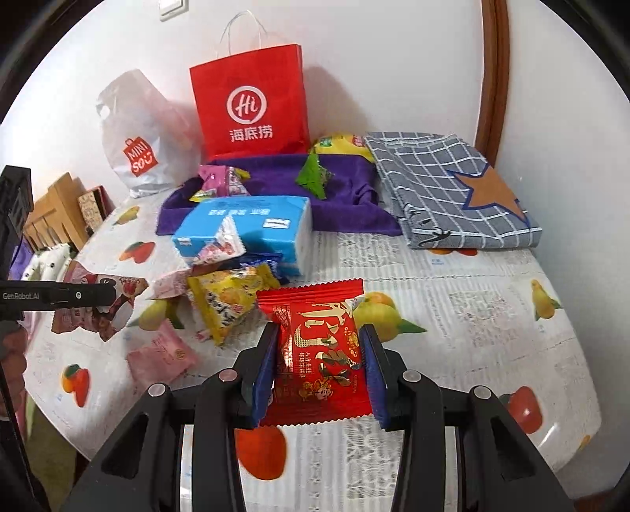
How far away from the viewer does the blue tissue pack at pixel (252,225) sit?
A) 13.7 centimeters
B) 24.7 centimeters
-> B)
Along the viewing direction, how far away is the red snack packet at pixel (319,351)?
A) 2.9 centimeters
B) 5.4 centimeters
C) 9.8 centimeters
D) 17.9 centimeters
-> C)
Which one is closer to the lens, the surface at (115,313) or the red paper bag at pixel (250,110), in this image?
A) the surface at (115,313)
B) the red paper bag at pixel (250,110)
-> A)
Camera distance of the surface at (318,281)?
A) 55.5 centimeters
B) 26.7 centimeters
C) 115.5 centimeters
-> B)
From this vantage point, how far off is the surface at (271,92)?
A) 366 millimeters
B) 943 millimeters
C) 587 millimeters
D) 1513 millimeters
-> A)
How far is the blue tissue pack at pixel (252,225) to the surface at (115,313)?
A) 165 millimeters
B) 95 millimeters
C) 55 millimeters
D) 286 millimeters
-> A)
